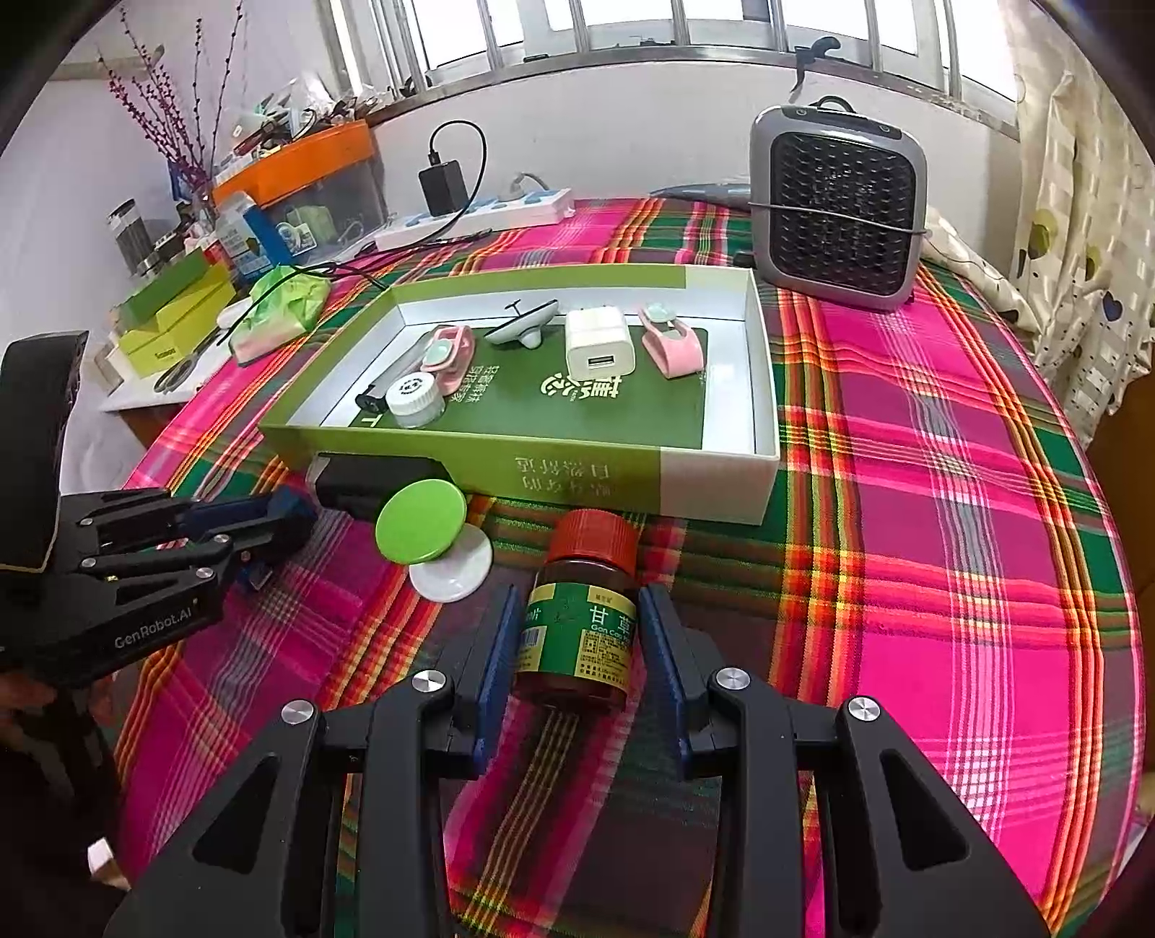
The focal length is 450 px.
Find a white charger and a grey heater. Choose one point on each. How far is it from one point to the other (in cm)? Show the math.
White charger: at (599, 346), depth ≈ 20.3 cm
Grey heater: at (836, 180), depth ≈ 18.0 cm
Offset across the image ≈ 18.1 cm
Depth offset = 20.3 - 18.0 = 2.3 cm
Straight-line distance = √(offset across the image² + depth offset²) = √(18.1² + 2.3²) = 18.2 cm
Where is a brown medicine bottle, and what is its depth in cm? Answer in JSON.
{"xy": [575, 649], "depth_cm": 10.3}
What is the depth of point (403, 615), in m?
0.149
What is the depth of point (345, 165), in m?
0.494
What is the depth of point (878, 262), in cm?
20.1
